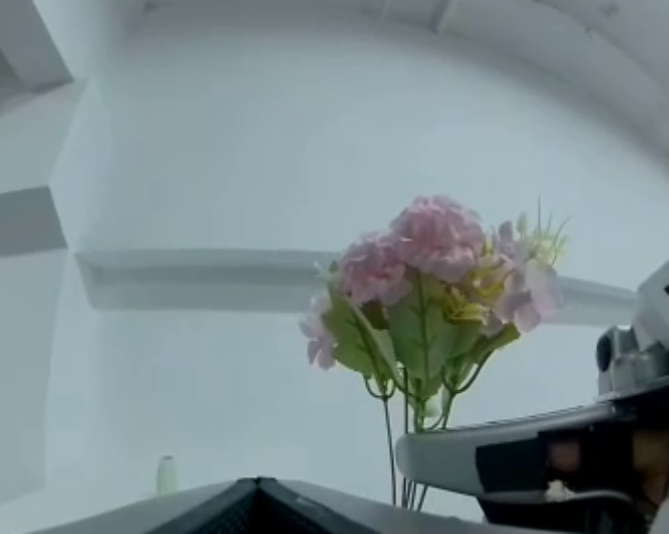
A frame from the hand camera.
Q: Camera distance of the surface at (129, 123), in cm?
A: Looks like 95.4 cm.
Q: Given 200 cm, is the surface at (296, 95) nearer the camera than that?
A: yes
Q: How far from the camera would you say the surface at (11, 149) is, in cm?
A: The depth is 62.7 cm.
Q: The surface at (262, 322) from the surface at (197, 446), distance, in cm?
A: ~44.1 cm
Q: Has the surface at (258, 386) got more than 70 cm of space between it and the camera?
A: yes
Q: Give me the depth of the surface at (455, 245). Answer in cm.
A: 14.5 cm.
